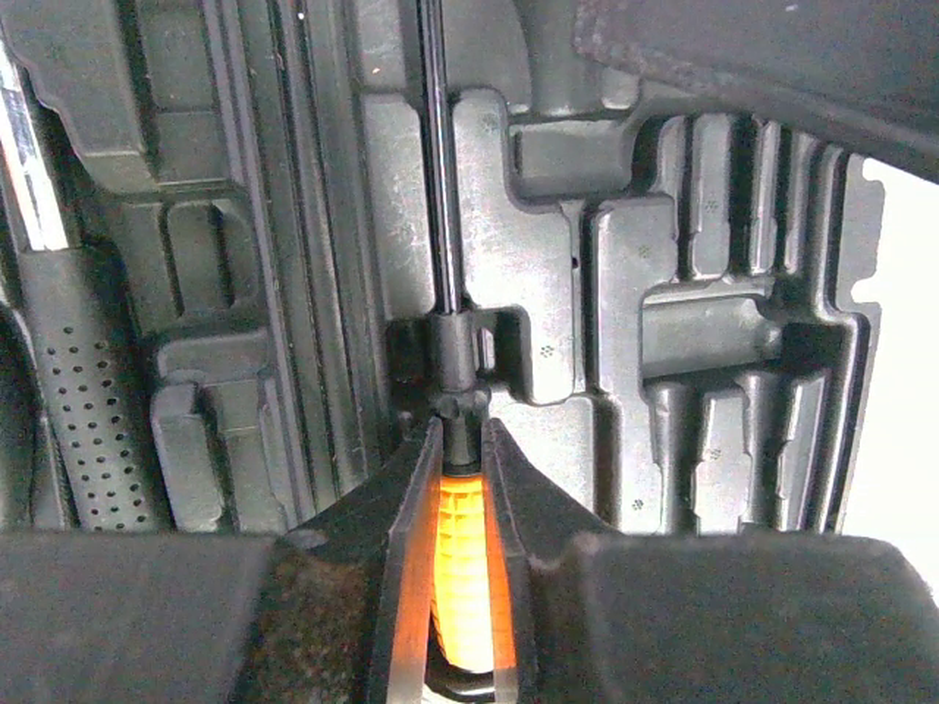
Taking the screwdriver at 79,326 as reference, the thin shaft at 437,125 appears on the right side in the photo.
The thin shaft at 437,125 is the target; the vertical direction the screwdriver at 79,326 needs to travel in the image is up.
